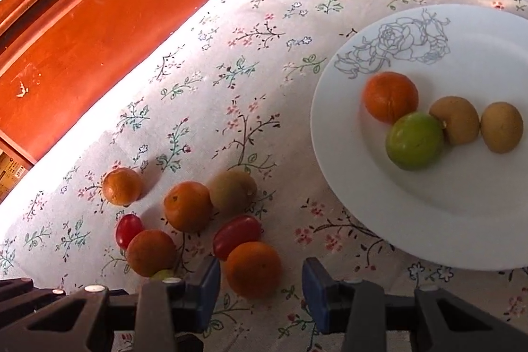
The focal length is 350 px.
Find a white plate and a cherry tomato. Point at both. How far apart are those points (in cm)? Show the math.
White plate: at (523, 205), depth ≈ 14.5 cm
Cherry tomato: at (237, 236), depth ≈ 19.6 cm
Difference in the image plane ≈ 15.1 cm
Depth difference = 19.6 - 14.5 = 5.1 cm
Straight-line distance = sqrt(difference in the image plane^2 + depth difference^2) = sqrt(15.1^2 + 5.1^2) = 15.9 cm
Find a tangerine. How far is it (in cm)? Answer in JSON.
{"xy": [254, 269], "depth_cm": 17.2}
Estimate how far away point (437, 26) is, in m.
0.221
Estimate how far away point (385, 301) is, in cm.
8.6
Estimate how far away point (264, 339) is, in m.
0.172
